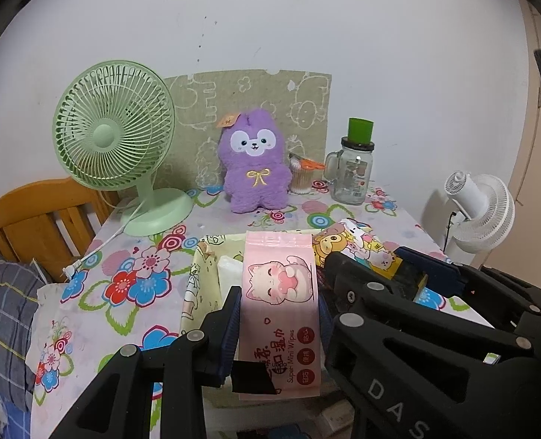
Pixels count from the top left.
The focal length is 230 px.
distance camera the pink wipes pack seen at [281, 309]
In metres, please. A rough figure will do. Close to 0.11 m.
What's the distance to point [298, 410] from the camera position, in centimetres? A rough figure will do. The camera is 15 cm from point [298, 410].
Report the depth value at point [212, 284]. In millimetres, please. Roughly 234 mm from the viewpoint.
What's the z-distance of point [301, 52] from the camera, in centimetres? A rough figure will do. Close to 42 cm.
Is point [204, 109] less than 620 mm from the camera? yes
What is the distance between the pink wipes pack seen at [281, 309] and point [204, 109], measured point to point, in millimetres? Around 494 mm.
